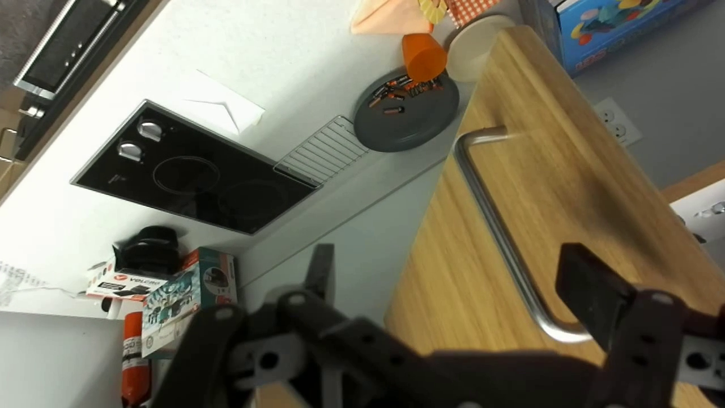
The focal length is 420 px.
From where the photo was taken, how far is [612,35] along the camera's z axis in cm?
71.3

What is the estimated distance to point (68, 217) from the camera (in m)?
1.03

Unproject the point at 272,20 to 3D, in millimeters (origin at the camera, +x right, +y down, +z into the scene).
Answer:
(-160, -320, 724)

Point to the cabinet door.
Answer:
(557, 218)

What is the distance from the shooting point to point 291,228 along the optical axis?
1.31 meters

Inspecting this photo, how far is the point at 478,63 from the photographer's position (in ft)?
3.03

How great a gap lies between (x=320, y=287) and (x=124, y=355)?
1707 millimetres

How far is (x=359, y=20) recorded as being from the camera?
2.492 feet

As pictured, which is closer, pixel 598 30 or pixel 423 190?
pixel 598 30

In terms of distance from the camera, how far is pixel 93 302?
1380 millimetres

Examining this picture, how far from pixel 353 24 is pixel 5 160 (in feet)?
3.01

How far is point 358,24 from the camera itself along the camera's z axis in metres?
0.76

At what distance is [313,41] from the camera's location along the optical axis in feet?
2.56

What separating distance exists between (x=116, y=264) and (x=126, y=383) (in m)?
0.56

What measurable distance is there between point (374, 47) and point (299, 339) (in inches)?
31.50

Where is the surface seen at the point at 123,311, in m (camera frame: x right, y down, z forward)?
(-0.811, 0.360, 1.400)

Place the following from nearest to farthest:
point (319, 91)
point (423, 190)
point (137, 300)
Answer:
point (319, 91), point (423, 190), point (137, 300)

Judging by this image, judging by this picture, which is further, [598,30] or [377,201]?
[377,201]
